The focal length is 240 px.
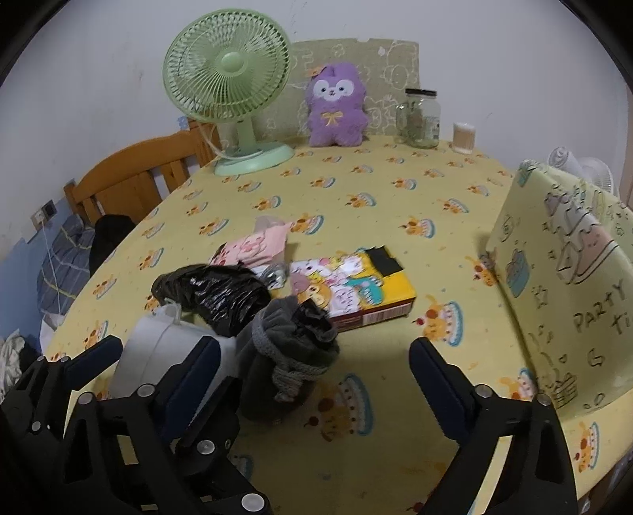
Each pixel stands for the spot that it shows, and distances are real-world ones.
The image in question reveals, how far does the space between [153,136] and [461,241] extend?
0.849 m

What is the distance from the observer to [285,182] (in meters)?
0.350

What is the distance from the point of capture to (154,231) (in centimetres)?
29.2

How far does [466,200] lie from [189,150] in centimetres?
70.0

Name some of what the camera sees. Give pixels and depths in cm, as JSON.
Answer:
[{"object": "table", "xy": [395, 198], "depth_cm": 27.7}]

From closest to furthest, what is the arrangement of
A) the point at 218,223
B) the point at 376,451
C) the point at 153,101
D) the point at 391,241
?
the point at 376,451 → the point at 391,241 → the point at 218,223 → the point at 153,101

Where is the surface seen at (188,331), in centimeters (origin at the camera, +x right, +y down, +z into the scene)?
(-7.9, 3.7, 13.4)

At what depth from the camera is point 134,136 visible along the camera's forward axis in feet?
1.826

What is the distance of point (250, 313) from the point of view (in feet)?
0.469

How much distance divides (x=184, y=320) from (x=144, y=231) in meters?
0.227

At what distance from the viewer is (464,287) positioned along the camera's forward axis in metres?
0.164

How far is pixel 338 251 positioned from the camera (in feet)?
0.695

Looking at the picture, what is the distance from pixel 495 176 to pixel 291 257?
15.84 inches

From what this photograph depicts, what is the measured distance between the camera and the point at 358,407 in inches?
4.48

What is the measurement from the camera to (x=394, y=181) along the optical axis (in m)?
0.315

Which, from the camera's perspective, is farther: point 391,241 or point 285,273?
point 391,241

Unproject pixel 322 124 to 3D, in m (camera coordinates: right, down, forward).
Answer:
(0.017, -0.316, 0.456)

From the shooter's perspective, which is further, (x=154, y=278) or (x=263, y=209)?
(x=263, y=209)
